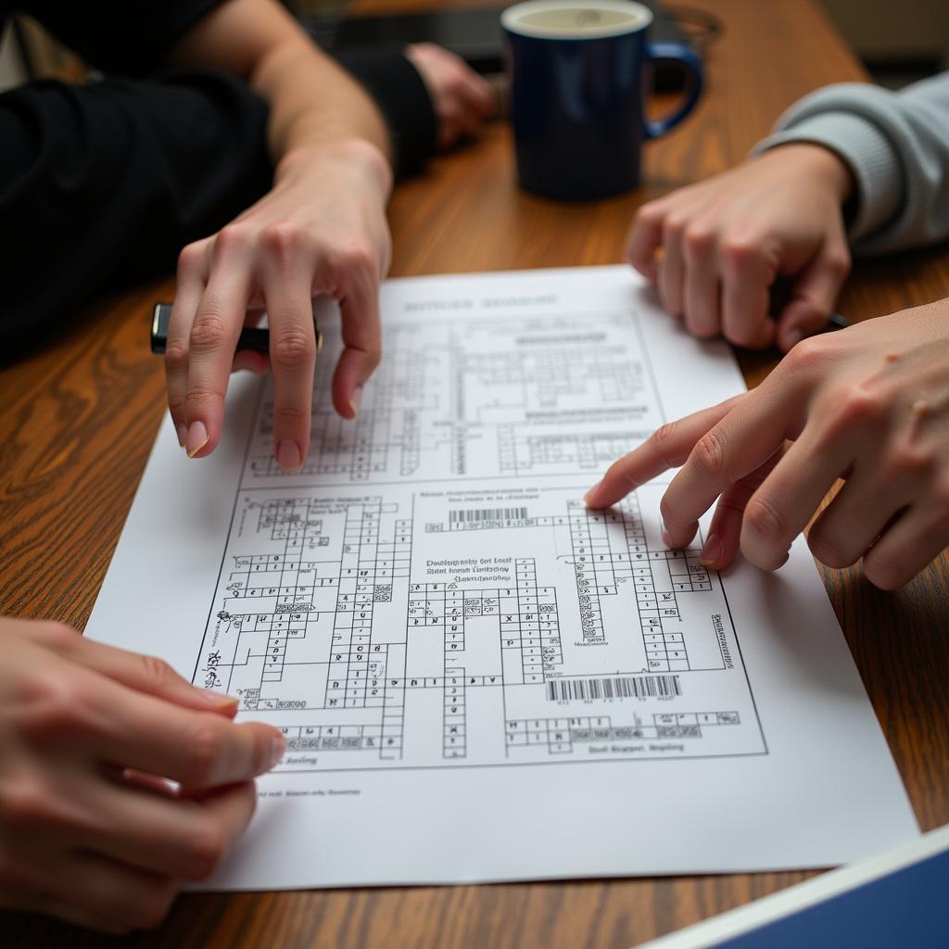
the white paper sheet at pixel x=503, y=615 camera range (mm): 592
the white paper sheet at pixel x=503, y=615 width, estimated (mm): 291
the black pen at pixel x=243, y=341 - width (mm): 13
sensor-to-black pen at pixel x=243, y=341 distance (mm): 691
